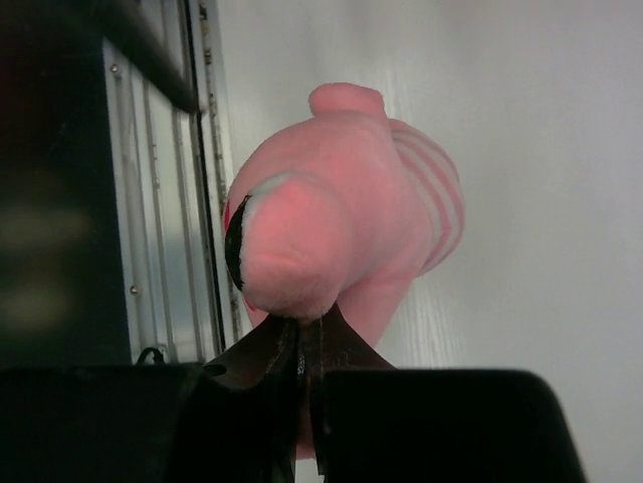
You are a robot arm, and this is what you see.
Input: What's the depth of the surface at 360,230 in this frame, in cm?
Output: 12.2
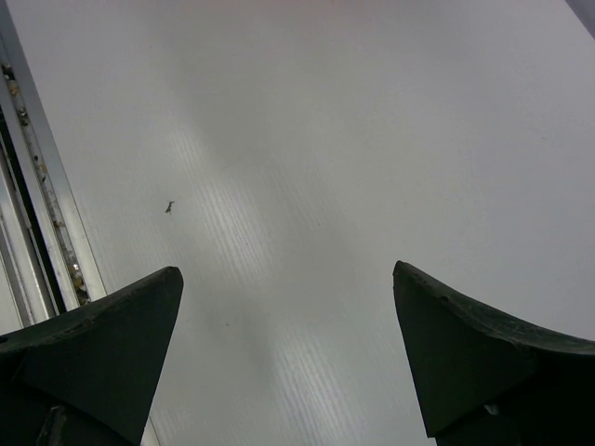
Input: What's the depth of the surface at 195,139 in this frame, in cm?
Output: 34.8
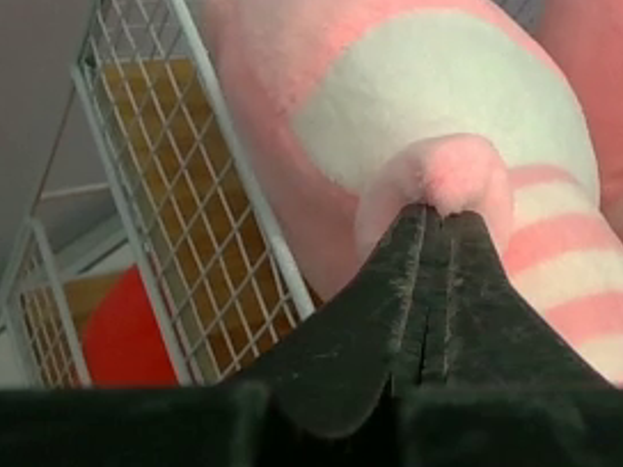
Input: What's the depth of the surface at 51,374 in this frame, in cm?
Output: 39.8
